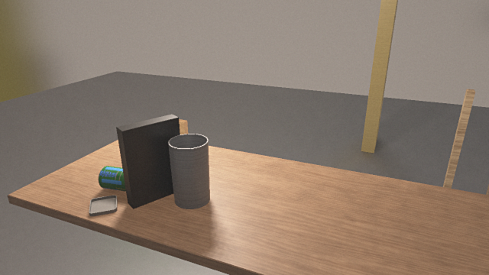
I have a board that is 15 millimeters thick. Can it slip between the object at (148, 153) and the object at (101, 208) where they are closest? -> yes
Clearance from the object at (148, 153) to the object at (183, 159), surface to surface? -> 9 millimeters
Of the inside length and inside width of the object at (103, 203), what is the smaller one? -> 64 millimeters
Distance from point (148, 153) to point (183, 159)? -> 107 millimeters
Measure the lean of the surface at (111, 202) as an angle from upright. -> 89 degrees
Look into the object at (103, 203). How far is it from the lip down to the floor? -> 8 millimeters
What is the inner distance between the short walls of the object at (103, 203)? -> 72 millimeters
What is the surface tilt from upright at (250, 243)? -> 90 degrees
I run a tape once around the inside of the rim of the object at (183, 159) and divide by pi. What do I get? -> 98 millimeters
